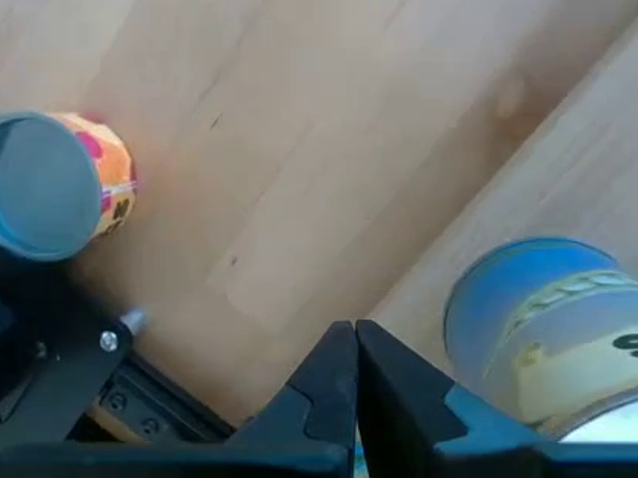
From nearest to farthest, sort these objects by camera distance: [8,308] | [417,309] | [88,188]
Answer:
[417,309], [88,188], [8,308]

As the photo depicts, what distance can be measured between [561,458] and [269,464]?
21mm

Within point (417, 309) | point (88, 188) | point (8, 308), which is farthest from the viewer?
point (8, 308)

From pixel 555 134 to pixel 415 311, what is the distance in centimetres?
7.8

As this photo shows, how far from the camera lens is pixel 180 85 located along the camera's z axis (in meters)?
0.23

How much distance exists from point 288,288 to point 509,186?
4.49 inches

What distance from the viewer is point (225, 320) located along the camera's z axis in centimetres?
25.2

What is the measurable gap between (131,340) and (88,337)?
2.1 cm

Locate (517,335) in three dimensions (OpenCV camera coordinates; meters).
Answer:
(0.048, 0.024, 0.122)

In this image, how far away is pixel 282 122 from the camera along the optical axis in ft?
0.73

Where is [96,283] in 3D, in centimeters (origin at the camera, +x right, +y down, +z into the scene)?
(-11.7, 2.3, 25.5)

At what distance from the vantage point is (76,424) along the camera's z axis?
0.848 ft

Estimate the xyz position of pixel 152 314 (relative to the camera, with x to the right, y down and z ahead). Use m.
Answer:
(-0.087, 0.039, 0.256)

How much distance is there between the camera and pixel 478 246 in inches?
7.11

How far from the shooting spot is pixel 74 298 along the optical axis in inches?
9.36

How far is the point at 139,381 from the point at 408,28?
21.1 cm

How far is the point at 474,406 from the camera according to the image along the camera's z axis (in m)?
0.07

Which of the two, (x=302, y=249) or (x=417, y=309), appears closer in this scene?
(x=417, y=309)

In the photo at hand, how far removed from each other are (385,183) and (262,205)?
5.8cm

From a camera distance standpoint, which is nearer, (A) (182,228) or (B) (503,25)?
(B) (503,25)

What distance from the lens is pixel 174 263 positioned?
247mm

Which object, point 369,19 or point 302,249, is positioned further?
point 302,249

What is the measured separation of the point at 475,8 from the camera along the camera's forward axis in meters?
0.20
